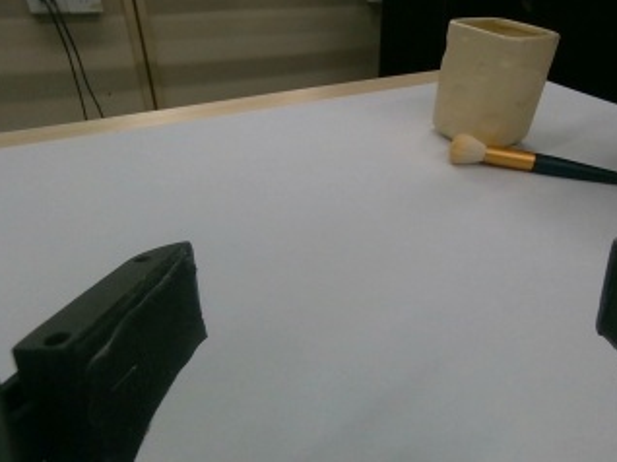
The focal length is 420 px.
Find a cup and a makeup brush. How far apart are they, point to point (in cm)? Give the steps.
Cup: at (497, 57), depth ≈ 36.0 cm
Makeup brush: at (470, 152), depth ≈ 38.3 cm
Offset across the image ≈ 8.0 cm
Depth offset = 38.3 − 36.0 = 2.3 cm
Straight-line distance = √(offset across the image² + depth offset²) = √(8.0² + 2.3²) = 8.3 cm
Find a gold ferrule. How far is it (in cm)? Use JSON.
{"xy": [507, 158], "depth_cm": 38.6}
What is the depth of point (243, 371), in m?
0.197
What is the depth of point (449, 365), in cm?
20.9
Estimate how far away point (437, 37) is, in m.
1.174
